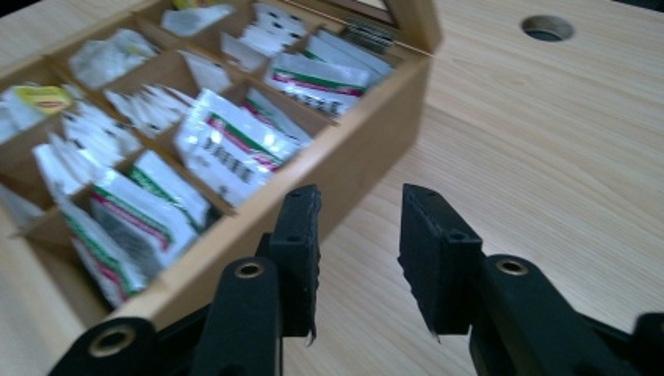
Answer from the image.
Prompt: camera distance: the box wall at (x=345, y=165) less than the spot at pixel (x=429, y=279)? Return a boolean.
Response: False

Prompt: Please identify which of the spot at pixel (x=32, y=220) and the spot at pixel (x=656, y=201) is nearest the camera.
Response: spot at pixel (x=32, y=220)

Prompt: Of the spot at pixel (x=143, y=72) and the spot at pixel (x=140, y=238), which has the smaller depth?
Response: spot at pixel (x=140, y=238)

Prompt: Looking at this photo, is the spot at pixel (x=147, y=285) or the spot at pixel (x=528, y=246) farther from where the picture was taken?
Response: spot at pixel (x=528, y=246)

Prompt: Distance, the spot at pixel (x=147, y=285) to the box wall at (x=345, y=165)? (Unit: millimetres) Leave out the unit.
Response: 109

